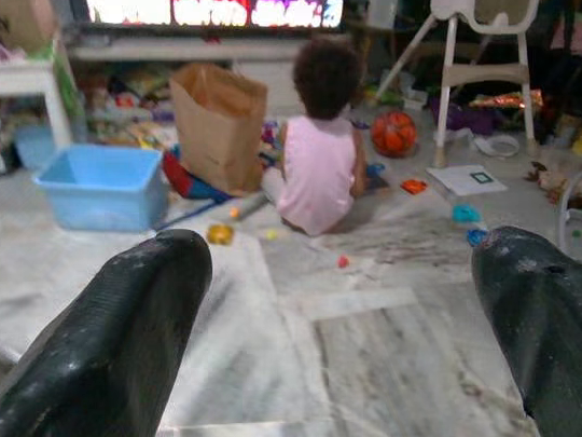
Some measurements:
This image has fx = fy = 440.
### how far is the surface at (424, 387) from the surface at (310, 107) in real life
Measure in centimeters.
About 77.9 cm.

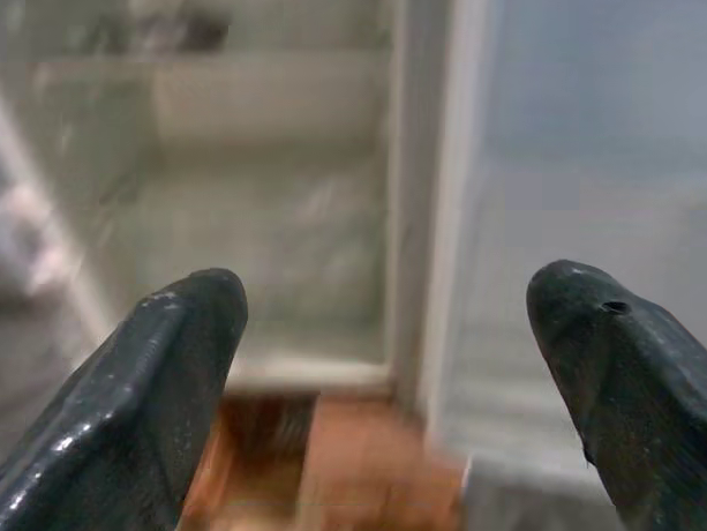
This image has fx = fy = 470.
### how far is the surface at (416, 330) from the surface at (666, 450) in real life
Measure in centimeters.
About 47.2 cm.

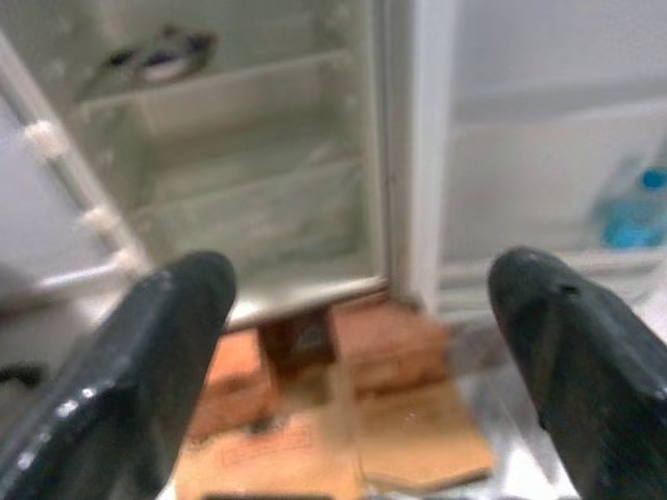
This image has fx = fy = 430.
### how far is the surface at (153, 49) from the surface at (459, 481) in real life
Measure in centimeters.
About 85.6 cm.

